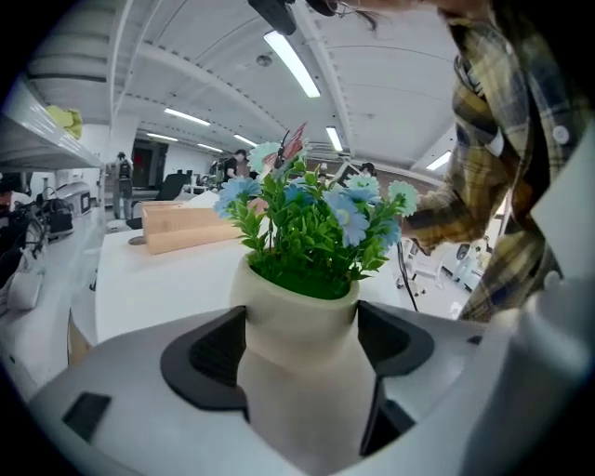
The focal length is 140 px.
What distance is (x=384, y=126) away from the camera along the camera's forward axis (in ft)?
7.486

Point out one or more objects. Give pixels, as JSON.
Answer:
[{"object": "cream flower pot", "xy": [300, 363]}]

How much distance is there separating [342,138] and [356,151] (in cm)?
83.5

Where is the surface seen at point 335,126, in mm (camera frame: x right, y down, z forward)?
(737, -2333, 2459)

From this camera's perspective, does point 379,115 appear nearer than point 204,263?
No

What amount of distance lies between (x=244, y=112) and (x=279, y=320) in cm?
434.4

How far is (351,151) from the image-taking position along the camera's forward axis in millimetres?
3767

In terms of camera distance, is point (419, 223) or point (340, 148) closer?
point (419, 223)

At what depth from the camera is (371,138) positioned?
2.969 m

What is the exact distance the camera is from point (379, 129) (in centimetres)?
244.7

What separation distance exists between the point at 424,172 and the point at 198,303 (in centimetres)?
573.1

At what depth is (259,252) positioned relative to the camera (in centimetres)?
12.2

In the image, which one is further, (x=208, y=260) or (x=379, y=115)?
(x=379, y=115)

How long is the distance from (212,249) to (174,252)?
7.6 cm

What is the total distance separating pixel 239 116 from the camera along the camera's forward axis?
290.6 centimetres

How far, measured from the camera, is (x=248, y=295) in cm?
10.1

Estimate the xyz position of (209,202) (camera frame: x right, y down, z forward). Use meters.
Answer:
(-0.234, -0.092, 0.323)

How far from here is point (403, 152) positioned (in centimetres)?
301.5
